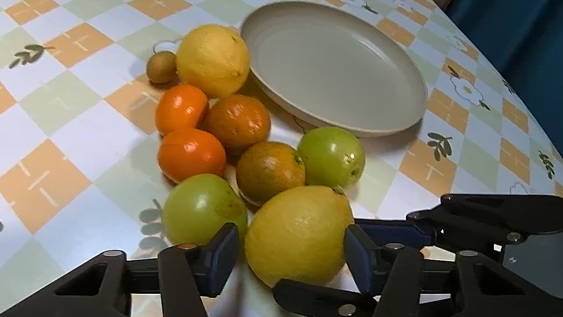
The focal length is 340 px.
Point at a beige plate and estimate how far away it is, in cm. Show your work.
Position in the image: (321, 62)
Edge pixels: (242, 24), (423, 114)
Apparent span = √((423 - 242)² + (114 - 24)²) = 202 px
True span ≈ 19.2 cm
Distance from the camera = focal length × true span / apparent span = 340 × 19.2 / 202 = 32.3 cm
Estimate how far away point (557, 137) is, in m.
0.467
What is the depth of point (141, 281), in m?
0.095
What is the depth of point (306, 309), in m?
0.147
